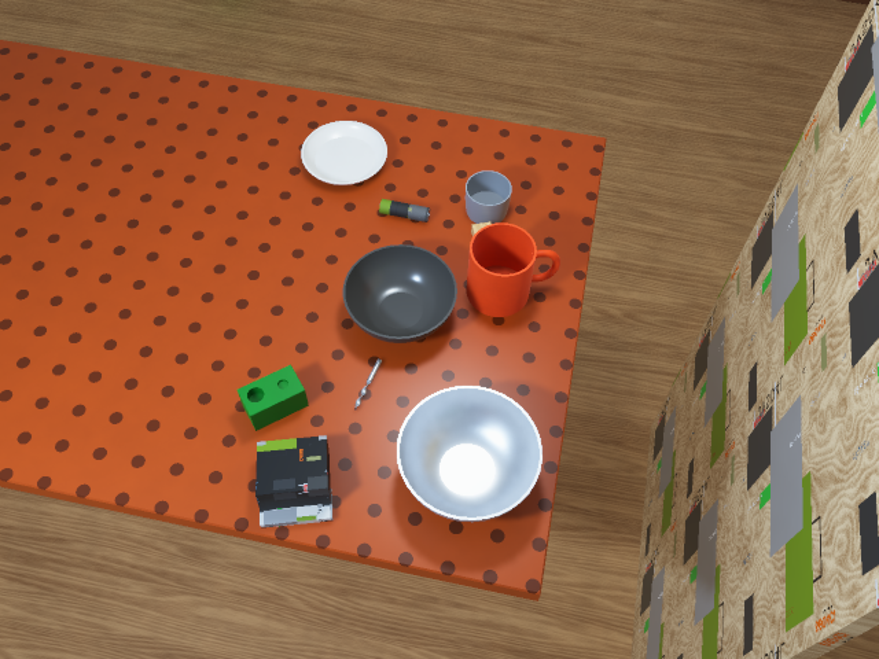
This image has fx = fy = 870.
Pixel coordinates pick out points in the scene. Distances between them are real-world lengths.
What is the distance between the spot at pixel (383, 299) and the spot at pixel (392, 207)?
around 0.148 m
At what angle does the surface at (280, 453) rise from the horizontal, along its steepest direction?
around 10 deg
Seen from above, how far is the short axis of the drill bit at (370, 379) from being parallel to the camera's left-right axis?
around 20 deg
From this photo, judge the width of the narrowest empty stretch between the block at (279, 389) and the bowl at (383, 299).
around 0.096 m
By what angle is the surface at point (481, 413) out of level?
around 53 deg
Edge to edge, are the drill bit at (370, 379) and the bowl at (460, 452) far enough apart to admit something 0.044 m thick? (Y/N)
Y
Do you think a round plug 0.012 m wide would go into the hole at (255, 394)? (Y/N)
Y
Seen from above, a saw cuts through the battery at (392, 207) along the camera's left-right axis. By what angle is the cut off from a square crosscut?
around 78 deg
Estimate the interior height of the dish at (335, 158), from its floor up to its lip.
around 0.015 m
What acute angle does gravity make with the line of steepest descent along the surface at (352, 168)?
around 90 deg
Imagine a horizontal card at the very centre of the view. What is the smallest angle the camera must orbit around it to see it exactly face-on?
around 32 deg
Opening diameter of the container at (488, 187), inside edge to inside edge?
around 0.061 m
